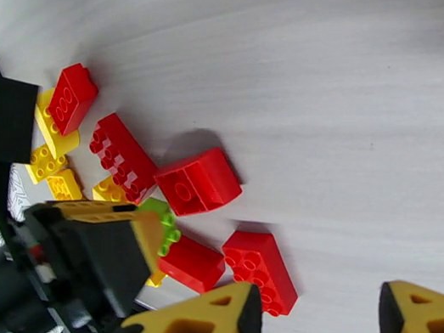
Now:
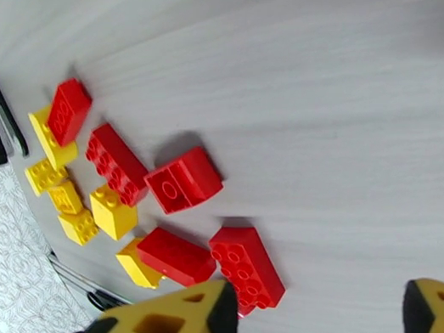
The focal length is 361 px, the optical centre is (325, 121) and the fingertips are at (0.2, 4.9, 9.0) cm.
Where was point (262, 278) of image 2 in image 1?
[276, 286]
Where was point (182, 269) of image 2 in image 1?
[192, 274]
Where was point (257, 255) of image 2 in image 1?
[274, 262]
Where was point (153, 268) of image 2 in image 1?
[162, 270]
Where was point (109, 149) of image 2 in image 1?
[116, 142]
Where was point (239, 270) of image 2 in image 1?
[254, 278]
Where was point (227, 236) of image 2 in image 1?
[243, 242]
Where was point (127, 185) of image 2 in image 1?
[134, 182]
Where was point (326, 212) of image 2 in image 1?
[351, 224]
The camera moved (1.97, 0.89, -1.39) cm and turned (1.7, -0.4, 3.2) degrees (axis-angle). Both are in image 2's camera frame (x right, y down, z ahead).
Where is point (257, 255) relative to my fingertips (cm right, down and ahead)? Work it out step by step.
Match in image 1: (274, 262)
Lens distortion: too large to triangulate
Estimated depth ≈ 23.0 cm
Right of the camera ≈ -4.7 cm
Down from the camera ≈ 9.1 cm
Offset = (right, down, depth) - fingertips = (-4.7, 9.1, 23.0) - (0.2, 4.9, 9.0) = (-4.9, 4.2, 14.0) cm
Between the fingers? no
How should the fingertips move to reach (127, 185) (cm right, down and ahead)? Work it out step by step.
Match in image 1: (134, 182)
Lens distortion: small
Without the rotation = (134, 182) rotated by (-1.7, 0.4, -3.2) degrees = (140, 203)
Parallax in y = 203 - 185 = 18 px
Pixels from centre = 203 - 121 = 82 px
Depth = (focal length · move down - pixels from centre · move ahead) / parallax = (361 · 0.89 - 82 · (-1.39)) / 18 = (321.29 - (-113.98)) / 18 = 435.27 / 18 = 24.2 cm
Right of the camera ≈ -15.3 cm
Down from the camera ≈ 4.9 cm
Offset = (right, down, depth) - fingertips = (-15.3, 4.9, 24.2) - (0.2, 4.9, 9.0) = (-15.5, 0.0, 15.2) cm
Between the fingers? no
